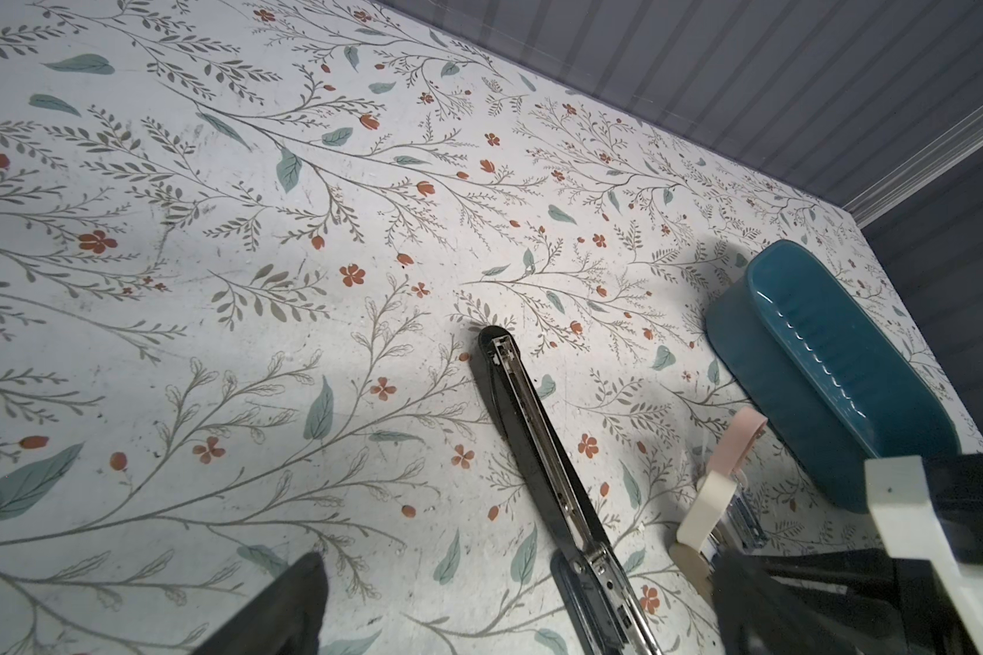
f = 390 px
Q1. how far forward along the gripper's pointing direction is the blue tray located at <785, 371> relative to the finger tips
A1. 8.9 inches ahead.

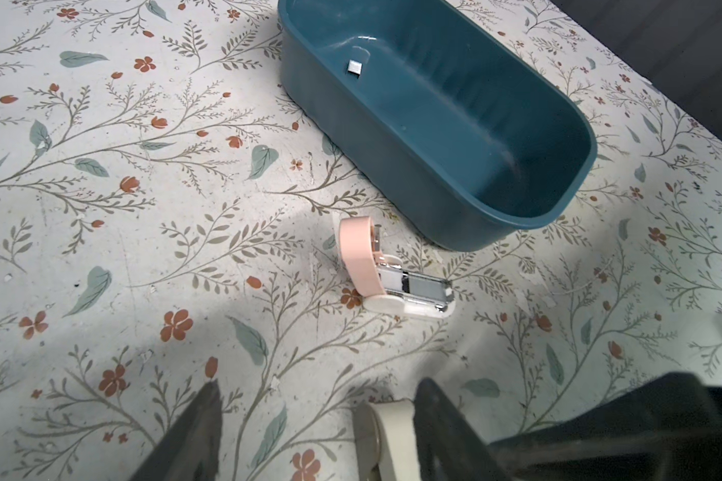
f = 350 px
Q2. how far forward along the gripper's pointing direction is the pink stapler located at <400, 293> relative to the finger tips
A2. 4.1 inches ahead.

